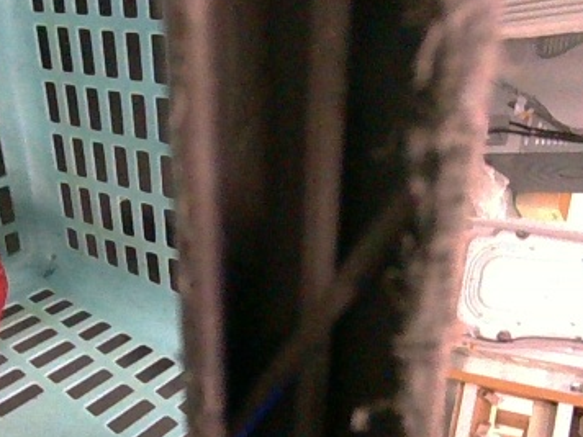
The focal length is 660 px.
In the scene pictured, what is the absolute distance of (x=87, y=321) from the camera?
32.6 centimetres

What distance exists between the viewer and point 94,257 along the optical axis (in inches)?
13.21

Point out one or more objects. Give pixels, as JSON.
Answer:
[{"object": "dark fuzzy-edged bar", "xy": [323, 262]}]

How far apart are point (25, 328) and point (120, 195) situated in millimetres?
85

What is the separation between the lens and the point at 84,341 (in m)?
0.31

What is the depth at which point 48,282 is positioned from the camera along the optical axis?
1.134 feet

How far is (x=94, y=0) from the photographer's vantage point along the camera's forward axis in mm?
277

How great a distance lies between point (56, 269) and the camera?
0.34 m

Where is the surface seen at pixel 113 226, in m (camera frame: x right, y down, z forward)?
(-0.088, 0.004, 0.318)

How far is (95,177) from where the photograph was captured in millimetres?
312

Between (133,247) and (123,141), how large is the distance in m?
0.05

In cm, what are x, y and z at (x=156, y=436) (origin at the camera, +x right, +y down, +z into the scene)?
(-5.6, 9.0, 26.0)

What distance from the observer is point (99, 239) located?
32.9 cm

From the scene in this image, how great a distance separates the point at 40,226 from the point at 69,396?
107mm
